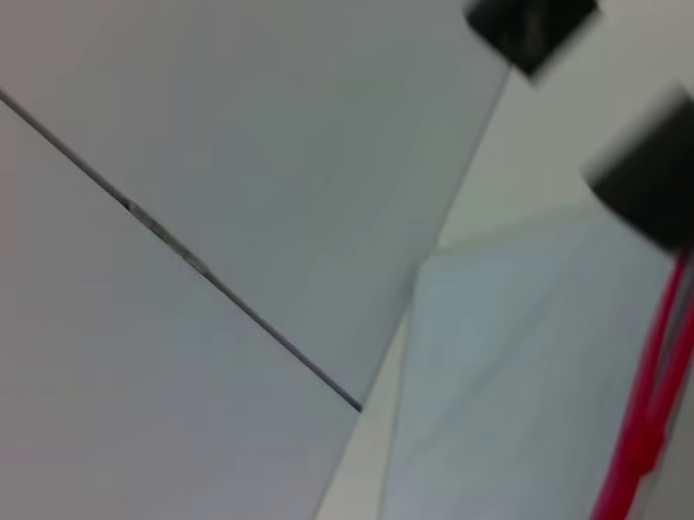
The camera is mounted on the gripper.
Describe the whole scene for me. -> A large, plain grey surface fills the left side, crossed by a thin dark seam running diagonally. On the right is a pale, bluish-white sheet-like surface, with two blurry black shapes near the upper right edge. A bright red cord or strap hangs at the lower right.
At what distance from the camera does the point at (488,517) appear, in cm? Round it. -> about 39 cm
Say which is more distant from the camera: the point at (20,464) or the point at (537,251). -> the point at (537,251)
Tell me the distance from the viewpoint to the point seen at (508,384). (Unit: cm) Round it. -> about 43 cm
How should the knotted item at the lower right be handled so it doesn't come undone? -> Gently, without pulling the knot loose
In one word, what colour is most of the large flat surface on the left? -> Grey
